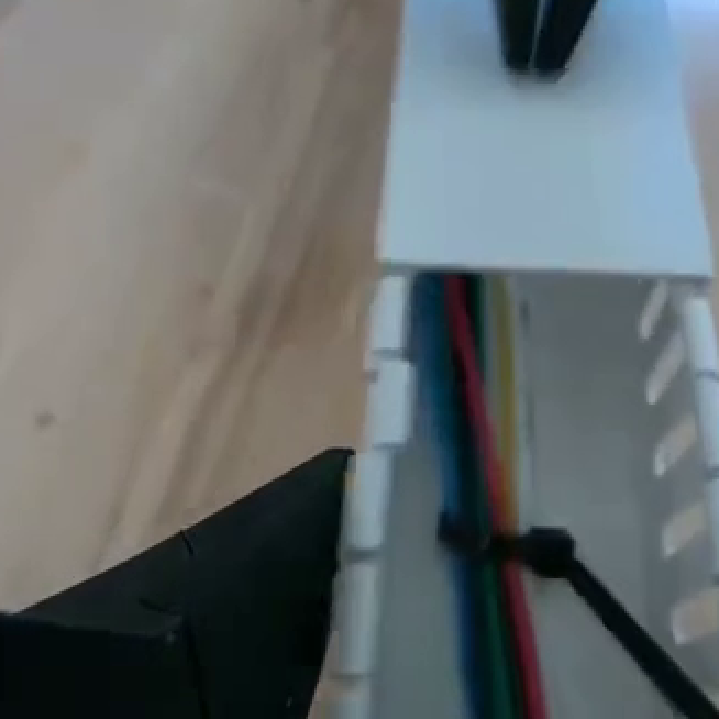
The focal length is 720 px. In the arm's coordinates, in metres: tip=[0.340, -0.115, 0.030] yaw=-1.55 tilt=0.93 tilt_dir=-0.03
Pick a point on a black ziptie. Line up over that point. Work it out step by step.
Black ziptie: pixel (520, 550)
Spot straight below the gripper: (514, 549)
Offset right in the image ≈ 0.001 m
Offset up in the image ≈ 0.000 m
Image right, in the arm's axes = (cos(yaw), sin(yaw)) = (cos(-1.55), sin(-1.55)) = (0.021, -1.000)
Image up, in the arm's axes = (-sin(yaw), cos(yaw)) = (1.000, 0.021)
Move = offset right × image right + offset up × image up = 0.001 × (0.021, -1.000) + 0.000 × (1.000, 0.021) = (0.000, -0.001) m
Target = tip + move = (0.340, -0.115) + (0.000, -0.001) = (0.340, -0.116) m
Length of the move = √(0.000² + (-0.001)²) = 0.001 m
Lined up to begin with (within 0.02 m)? 0.001 < 0.02, so yes
